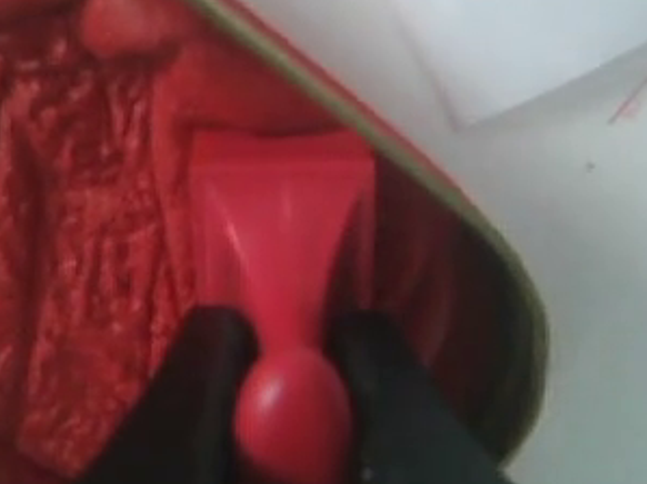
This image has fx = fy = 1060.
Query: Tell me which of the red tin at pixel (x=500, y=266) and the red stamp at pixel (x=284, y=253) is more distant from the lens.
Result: The red tin.
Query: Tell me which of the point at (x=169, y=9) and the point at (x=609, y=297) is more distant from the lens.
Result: The point at (x=609, y=297).
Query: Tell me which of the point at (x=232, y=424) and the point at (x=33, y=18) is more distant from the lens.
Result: The point at (x=33, y=18).
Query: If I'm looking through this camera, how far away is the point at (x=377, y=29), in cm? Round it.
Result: Maybe 14 centimetres.
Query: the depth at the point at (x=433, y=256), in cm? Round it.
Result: Estimated at 13 centimetres.
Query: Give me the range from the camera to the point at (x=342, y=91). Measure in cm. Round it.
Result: Looks like 14 centimetres.
